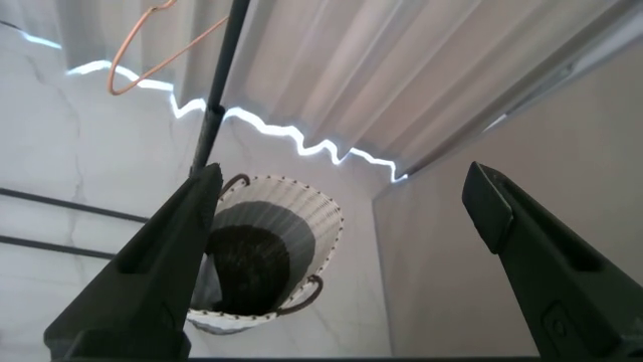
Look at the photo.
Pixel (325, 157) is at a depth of 5.4 ft.
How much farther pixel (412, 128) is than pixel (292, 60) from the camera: 0.9 ft.
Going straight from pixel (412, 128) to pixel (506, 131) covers 1.5 ft.
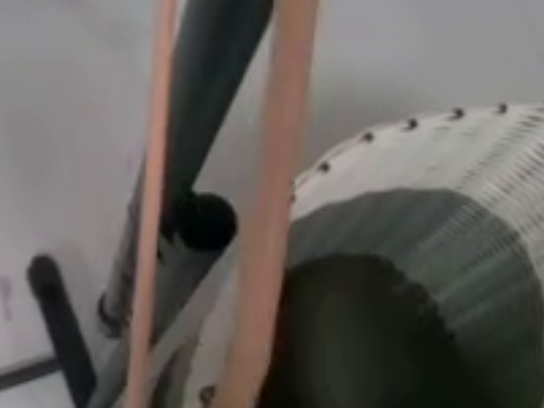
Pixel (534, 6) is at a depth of 4.4 ft.
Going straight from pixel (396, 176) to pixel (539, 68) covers 1.9 ft.
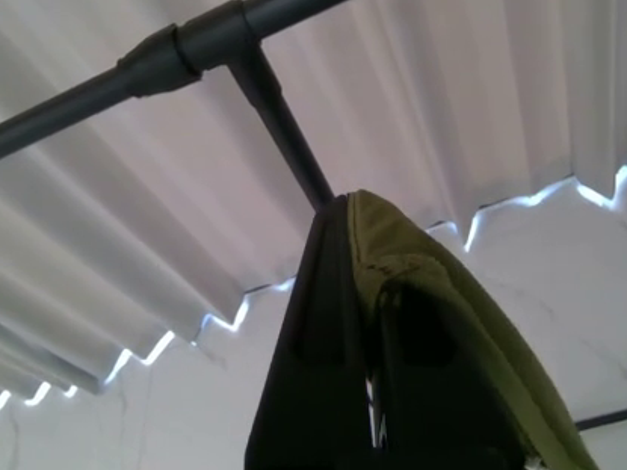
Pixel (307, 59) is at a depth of 3.5 ft.
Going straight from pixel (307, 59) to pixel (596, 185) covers 2.9 ft.
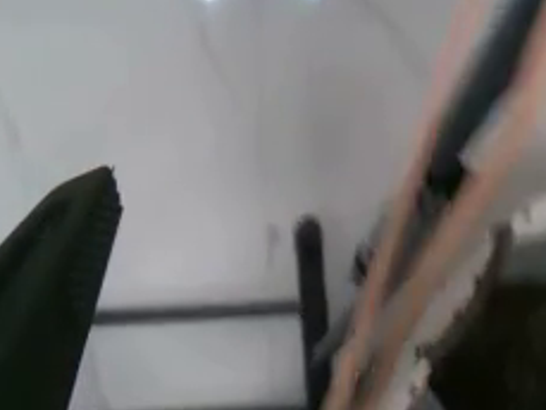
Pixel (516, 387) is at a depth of 3.5 ft.
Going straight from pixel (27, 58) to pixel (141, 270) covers 1.2 ft.
